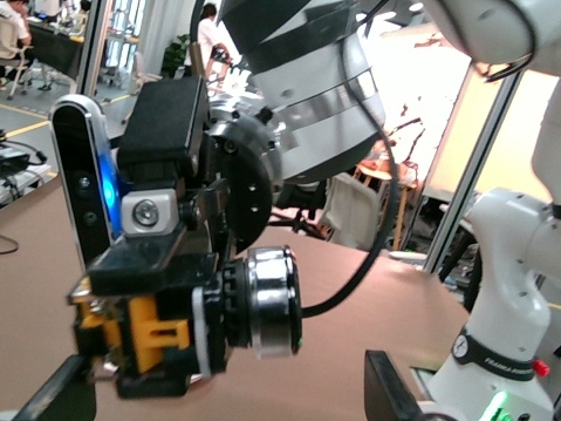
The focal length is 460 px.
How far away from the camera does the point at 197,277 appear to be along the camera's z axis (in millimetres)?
153

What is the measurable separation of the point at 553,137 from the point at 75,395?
0.627m

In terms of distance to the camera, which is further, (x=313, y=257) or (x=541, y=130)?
(x=313, y=257)

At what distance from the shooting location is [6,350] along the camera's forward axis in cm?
63.3

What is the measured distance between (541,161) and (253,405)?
535mm

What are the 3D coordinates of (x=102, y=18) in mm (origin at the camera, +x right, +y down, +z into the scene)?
(-521, -562, 1274)

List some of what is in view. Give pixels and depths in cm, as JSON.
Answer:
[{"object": "black-and-orange switch", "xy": [159, 338], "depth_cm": 14.6}]

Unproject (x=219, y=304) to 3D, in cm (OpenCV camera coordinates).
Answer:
(-2.0, 3.1, 15.1)

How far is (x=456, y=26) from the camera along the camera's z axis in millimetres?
425

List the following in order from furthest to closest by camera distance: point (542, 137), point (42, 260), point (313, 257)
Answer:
point (313, 257)
point (42, 260)
point (542, 137)

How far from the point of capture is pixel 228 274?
0.165 m

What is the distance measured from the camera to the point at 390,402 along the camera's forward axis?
12.1cm

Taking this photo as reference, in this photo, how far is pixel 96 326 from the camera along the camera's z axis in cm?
14.3

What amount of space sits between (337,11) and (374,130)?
9.8cm

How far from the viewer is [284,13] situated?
0.345 meters

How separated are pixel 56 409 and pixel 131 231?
0.060m

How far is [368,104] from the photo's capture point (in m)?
0.364

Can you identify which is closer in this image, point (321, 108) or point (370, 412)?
point (370, 412)
